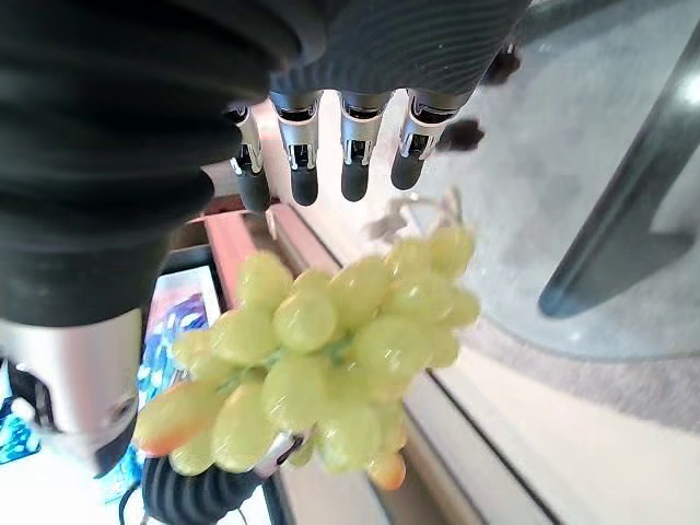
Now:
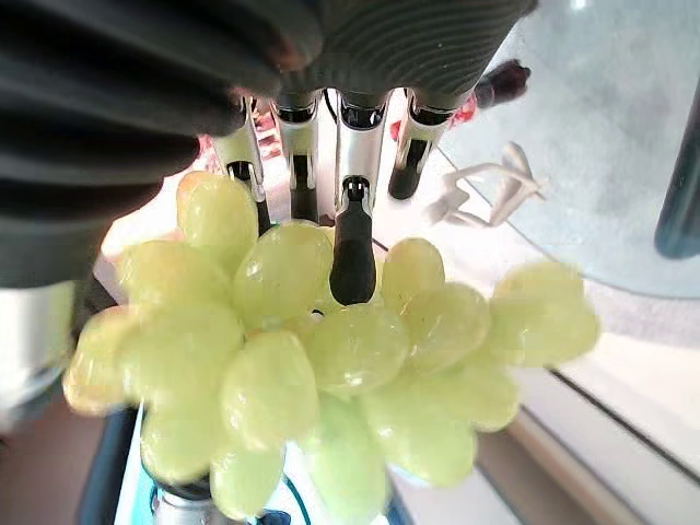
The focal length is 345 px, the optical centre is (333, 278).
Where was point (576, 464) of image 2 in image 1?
[437, 465]
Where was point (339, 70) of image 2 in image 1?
on the gripper
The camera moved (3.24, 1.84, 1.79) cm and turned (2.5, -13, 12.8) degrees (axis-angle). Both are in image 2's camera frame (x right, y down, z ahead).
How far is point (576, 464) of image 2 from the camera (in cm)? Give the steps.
Same point in image 1: (437, 465)
Lens distortion: small
Without the rotation = (437, 465) rotated by (-2.5, 13, -12.8) degrees = (583, 467)
Shift in x = 583 − 576 = 7 px, too small to triangulate
Depth by eye ≈ 117.3 cm
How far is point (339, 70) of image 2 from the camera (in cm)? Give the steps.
Same point in image 1: it moves with the camera, so can't triangulate
Depth by eye ≈ 10.9 cm
